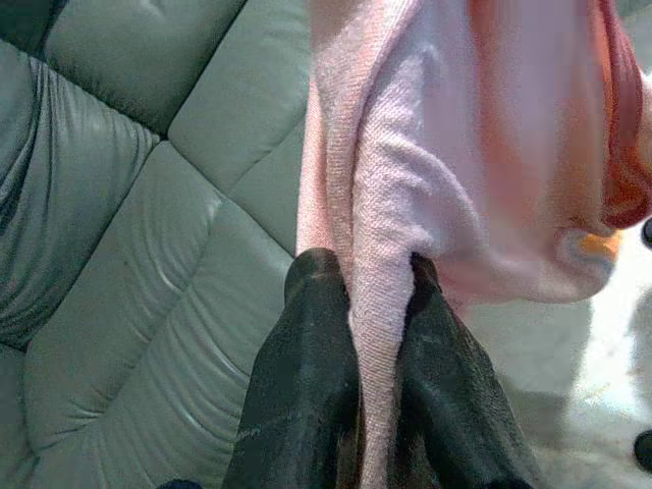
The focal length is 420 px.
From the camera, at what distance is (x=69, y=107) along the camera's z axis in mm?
710

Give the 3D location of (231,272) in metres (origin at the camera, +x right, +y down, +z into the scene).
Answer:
(-0.124, 0.038, 0.525)

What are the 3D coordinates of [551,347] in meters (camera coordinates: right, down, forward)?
(0.358, 0.170, 0.663)

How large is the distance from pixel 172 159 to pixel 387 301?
719 millimetres

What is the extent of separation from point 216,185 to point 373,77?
1.924 feet

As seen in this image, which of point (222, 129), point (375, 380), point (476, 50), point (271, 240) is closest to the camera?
point (375, 380)

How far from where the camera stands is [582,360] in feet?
2.09

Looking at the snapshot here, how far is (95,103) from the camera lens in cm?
72.8

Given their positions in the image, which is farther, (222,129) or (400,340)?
(222,129)

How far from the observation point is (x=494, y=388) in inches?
2.37

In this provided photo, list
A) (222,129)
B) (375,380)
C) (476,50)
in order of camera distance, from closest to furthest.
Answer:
(375,380) → (476,50) → (222,129)

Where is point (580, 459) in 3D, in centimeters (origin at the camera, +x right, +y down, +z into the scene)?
(37.2, 32.3, 60.9)

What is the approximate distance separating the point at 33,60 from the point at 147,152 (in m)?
0.23

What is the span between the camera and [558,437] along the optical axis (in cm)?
62.8

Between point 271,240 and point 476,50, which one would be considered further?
point 271,240

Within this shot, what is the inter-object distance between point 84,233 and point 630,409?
91.5 centimetres

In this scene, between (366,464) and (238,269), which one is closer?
(366,464)

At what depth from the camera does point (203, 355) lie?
1.659 feet

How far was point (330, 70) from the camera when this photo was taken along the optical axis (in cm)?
6.7

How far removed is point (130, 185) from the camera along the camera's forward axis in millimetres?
744

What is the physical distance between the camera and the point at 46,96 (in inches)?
27.43

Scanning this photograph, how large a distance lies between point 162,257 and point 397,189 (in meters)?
0.62
